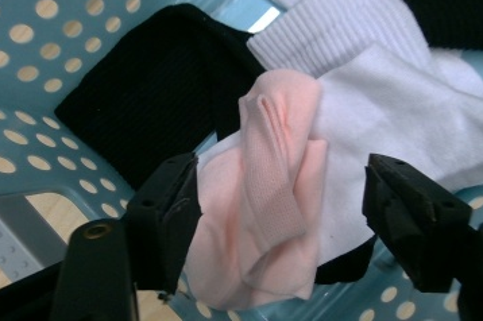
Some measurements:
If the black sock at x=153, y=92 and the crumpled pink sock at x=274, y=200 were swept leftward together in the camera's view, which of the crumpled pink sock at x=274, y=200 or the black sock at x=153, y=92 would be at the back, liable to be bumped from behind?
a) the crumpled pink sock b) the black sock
a) the crumpled pink sock

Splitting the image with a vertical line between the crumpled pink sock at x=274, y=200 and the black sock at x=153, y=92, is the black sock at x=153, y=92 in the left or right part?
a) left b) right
a) left

